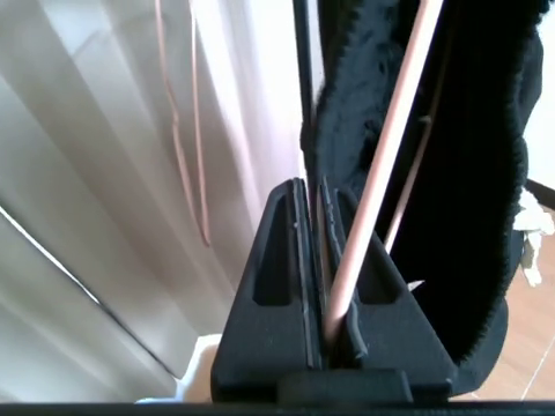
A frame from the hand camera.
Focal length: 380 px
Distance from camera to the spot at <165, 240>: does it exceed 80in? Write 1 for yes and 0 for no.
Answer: 0
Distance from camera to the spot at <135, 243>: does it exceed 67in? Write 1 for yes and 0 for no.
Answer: 0
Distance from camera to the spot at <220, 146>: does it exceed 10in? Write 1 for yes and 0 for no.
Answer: 1
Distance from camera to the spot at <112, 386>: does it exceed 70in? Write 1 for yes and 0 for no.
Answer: 0
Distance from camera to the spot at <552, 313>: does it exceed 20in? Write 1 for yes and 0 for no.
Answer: 1
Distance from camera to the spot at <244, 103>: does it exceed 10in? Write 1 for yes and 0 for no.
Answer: 1
